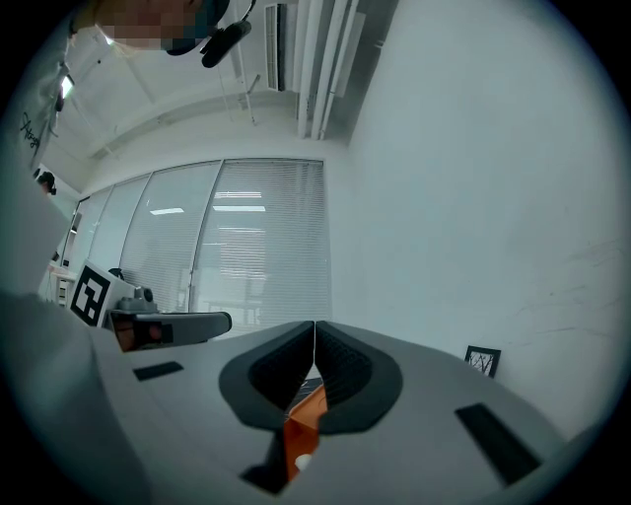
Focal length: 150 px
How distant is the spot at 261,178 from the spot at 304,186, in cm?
Approx. 42.4 cm.
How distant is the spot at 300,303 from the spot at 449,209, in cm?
Approx. 103.1 cm.
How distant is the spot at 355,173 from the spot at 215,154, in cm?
Approx. 157.4 cm.
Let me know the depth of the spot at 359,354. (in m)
Approx. 0.063 m.
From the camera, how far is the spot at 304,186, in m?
Approx. 1.325 m.
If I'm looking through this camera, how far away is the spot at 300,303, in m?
Approx. 1.054 m.
